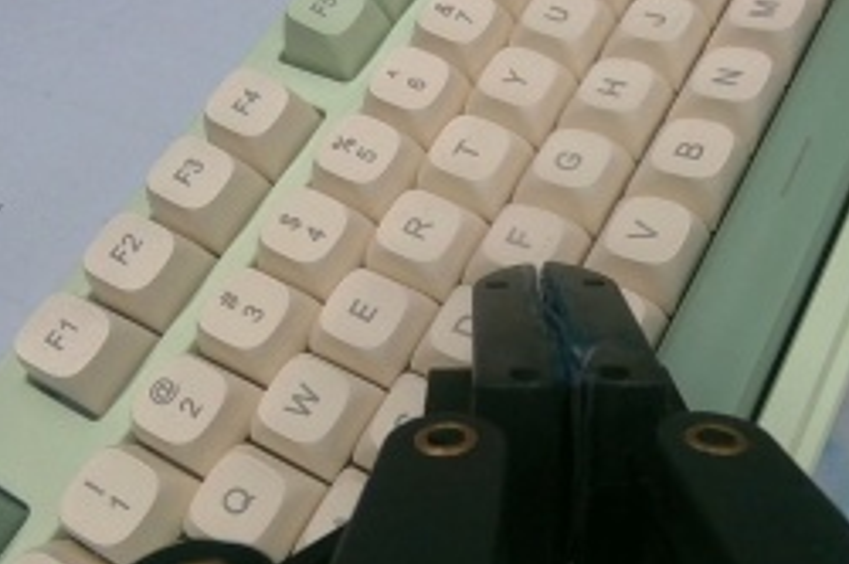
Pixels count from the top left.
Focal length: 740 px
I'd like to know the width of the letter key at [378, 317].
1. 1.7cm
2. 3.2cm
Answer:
1. 1.7cm
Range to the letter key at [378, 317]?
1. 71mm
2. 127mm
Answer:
2. 127mm
